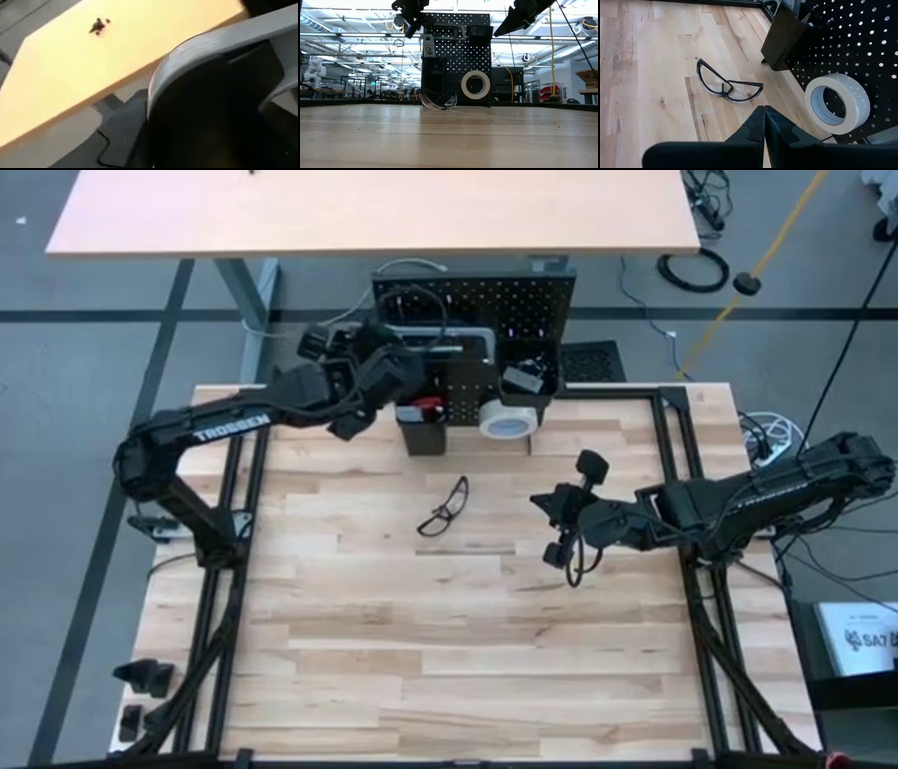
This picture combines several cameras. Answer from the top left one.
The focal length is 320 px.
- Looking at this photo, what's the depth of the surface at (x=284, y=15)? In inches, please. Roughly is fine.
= 3
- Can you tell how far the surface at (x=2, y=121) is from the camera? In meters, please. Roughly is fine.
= 1.12
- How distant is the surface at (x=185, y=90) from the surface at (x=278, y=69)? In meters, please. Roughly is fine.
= 0.03
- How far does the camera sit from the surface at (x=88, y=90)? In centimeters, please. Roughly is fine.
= 91
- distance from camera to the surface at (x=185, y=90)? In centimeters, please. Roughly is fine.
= 9
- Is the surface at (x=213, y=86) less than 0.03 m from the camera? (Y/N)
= N
